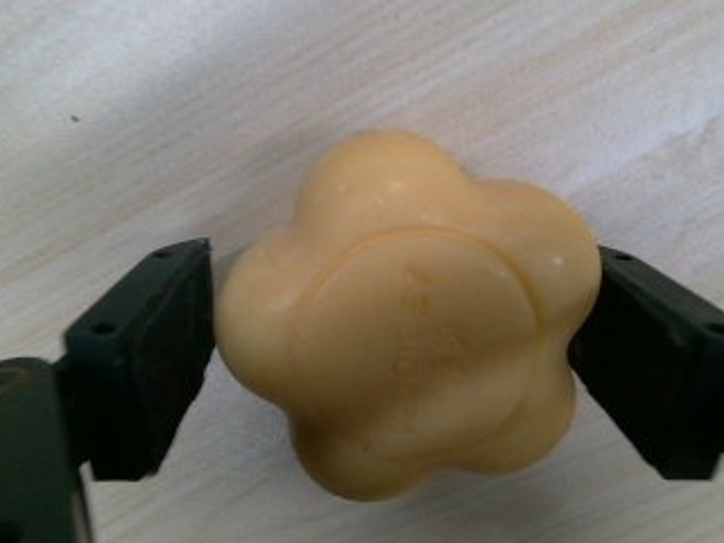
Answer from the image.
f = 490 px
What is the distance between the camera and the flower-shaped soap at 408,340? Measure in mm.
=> 72
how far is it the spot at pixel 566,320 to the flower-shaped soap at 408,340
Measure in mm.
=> 26
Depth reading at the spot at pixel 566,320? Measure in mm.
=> 77
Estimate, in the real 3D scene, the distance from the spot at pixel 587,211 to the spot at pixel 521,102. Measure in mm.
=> 28
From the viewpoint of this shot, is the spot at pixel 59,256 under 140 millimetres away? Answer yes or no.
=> Yes.
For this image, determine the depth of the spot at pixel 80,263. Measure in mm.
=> 108
